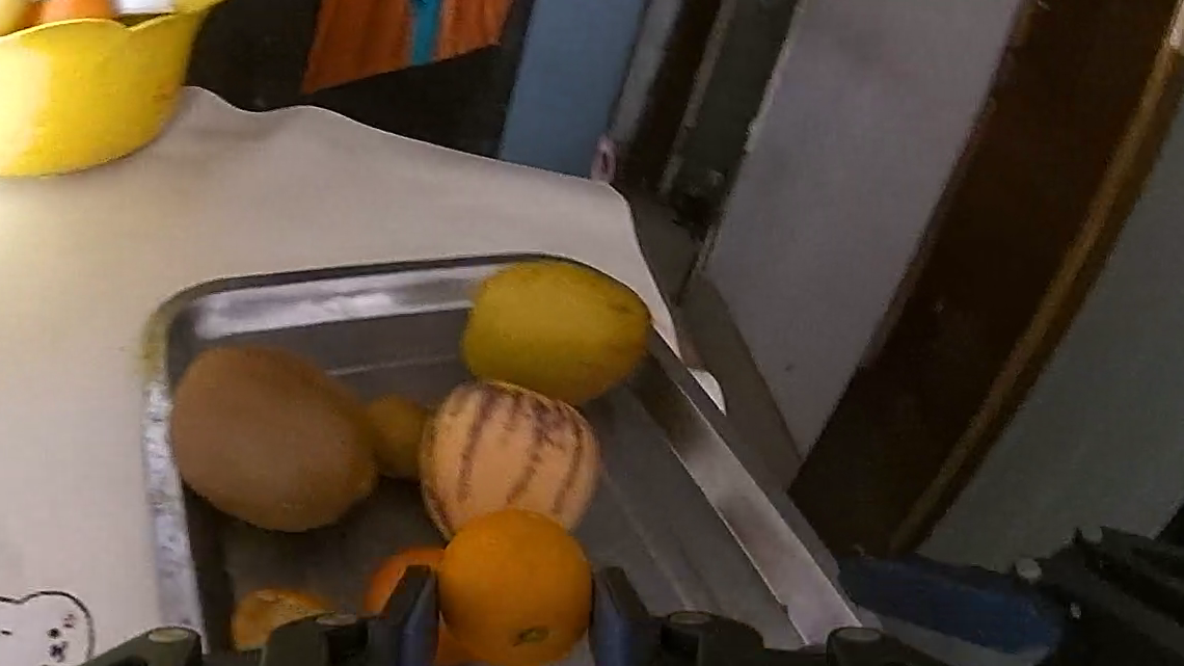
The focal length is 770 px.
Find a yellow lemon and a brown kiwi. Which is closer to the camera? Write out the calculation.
Yellow lemon: at (559, 330), depth ≈ 26.3 cm
Brown kiwi: at (268, 450), depth ≈ 20.3 cm
Comparison: 20.3 < 26.3
Closer: brown kiwi
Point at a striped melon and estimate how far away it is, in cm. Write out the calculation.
Location: (512, 455)
Opposite edges: (420, 463), (599, 451)
Size in the image = √((599 − 420)² + (463 − 451)²) = 179 px
Physical size ≈ 5.2 cm
Distance = focal length × physical size / size in the image = 770 × 5.2 / 179 = 22.4 cm
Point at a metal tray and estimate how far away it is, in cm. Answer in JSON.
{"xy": [715, 471], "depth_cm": 27.4}
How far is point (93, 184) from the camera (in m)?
0.363
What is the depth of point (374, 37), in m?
0.882
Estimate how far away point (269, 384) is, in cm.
20.8
